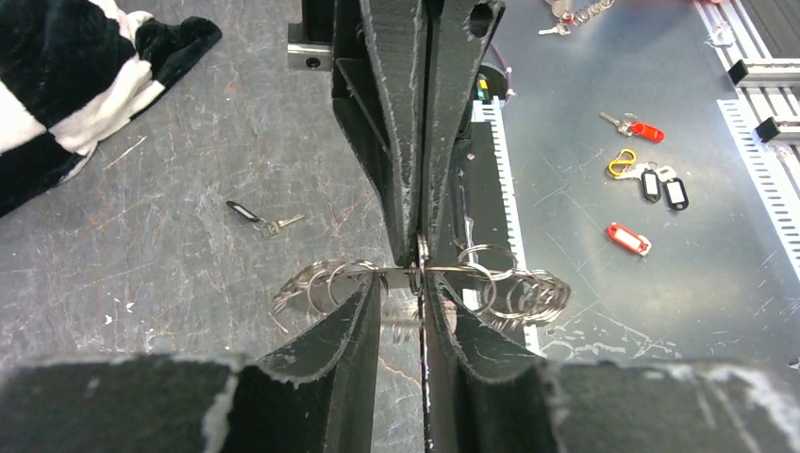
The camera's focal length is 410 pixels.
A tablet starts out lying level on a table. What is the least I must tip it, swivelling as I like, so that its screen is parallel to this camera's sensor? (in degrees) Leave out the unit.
26
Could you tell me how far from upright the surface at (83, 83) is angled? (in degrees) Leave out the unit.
11
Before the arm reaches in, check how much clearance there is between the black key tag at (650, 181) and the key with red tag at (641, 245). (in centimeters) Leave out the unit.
5.9
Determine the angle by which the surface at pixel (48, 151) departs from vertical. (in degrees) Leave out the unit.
8
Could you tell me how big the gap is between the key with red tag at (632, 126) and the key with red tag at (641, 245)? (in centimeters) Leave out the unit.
15.4
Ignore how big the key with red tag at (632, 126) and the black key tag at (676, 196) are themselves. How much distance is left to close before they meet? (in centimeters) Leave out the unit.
6.8
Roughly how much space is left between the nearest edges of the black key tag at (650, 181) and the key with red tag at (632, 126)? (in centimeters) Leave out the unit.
5.4
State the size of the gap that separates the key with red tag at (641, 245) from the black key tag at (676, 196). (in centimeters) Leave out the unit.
6.7
